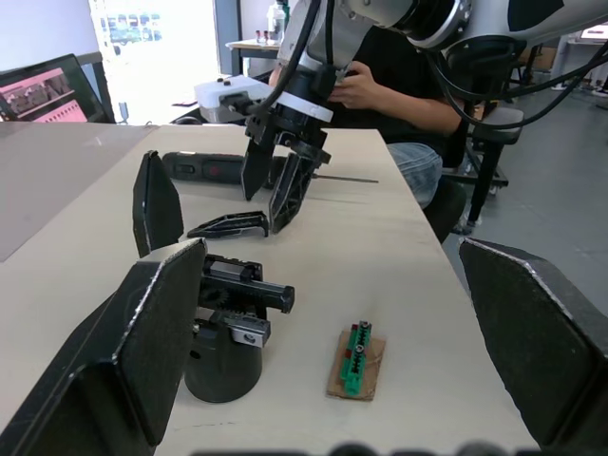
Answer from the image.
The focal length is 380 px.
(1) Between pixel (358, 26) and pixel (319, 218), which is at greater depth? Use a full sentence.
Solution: Out of pixel (358, 26) and pixel (319, 218), the one further from the camera is pixel (319, 218).
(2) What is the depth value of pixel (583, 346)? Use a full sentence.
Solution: Pixel (583, 346) has a depth from the camera of 6.0 cm.
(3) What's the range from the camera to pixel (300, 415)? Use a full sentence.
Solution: Pixel (300, 415) is at a depth of 21.1 cm.
